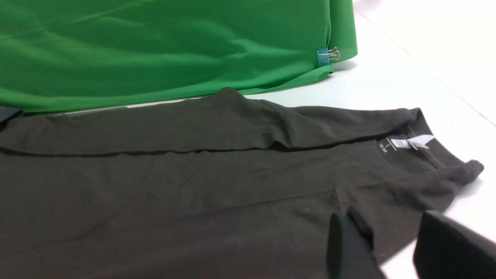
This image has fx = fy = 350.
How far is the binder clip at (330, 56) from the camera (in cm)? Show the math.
Real size ≈ 4.4 cm
Edge pixels: (317, 58), (340, 55)
Size in pixels = √((340 − 317)² + (58 − 55)²) = 23 px
Distance = focal length × real size / size in pixels = 350 × 4.4 / 23 = 67.0 cm
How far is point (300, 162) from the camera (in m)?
0.429
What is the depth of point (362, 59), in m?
0.700
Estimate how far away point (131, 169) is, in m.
0.465
